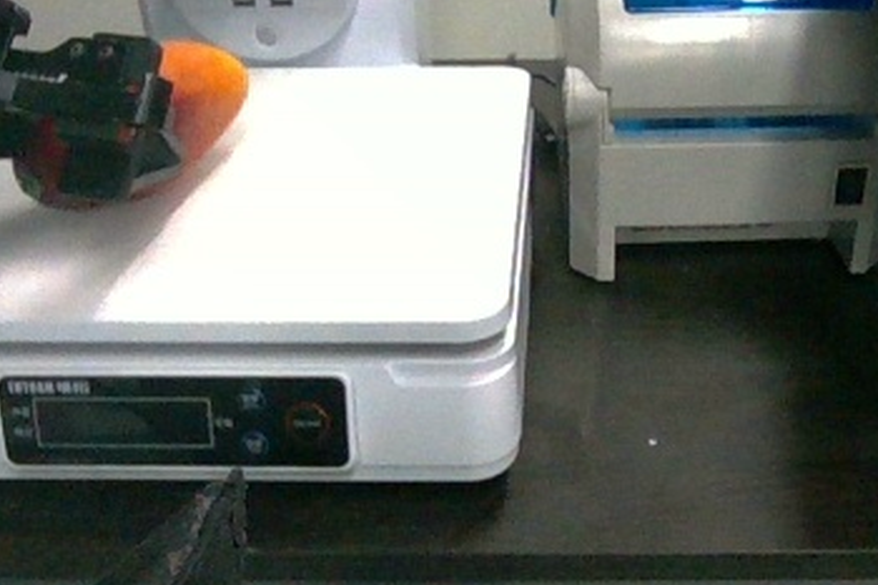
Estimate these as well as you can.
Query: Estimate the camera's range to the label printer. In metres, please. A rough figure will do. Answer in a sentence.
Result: It's 0.50 m away.
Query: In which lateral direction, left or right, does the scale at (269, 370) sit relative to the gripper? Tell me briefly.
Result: Going by the photo, left.
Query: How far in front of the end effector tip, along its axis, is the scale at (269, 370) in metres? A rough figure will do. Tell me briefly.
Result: Close to 0.23 m.
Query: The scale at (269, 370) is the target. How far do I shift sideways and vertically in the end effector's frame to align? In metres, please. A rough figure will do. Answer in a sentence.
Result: Move the gripper 0.12 m left and 0.14 m down.
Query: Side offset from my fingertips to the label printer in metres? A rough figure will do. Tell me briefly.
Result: 0.07 m right, approximately.
